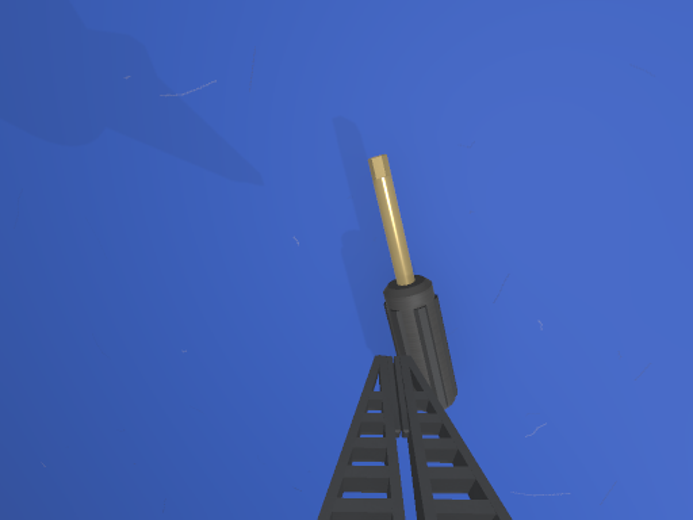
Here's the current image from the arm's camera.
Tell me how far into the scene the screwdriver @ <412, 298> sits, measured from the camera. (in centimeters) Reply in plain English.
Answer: Along the camera's viewing axis, the screwdriver @ <412, 298> is 16.3 centimeters out.
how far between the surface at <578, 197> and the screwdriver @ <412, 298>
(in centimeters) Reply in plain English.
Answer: A straight line from the surface at <578, 197> to the screwdriver @ <412, 298> would be 9.3 centimeters long.
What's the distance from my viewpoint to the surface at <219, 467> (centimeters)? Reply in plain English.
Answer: Measured from the camera, the surface at <219, 467> is 25.5 centimeters away.
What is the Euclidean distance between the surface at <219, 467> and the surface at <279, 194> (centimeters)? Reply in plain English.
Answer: The actual distance between the surface at <219, 467> and the surface at <279, 194> is close to 21.3 centimeters.
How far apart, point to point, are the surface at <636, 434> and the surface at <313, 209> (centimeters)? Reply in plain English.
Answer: The estimated distance from the surface at <313, 209> to the surface at <636, 434> is 22.0 centimeters.
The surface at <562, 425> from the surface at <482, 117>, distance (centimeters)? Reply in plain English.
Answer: The surface at <482, 117> lies at a distance from the surface at <562, 425> of about 17.9 centimeters.
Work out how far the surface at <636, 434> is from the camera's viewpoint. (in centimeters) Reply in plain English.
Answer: The camera sees the surface at <636, 434> at a depth of 19.0 centimeters.
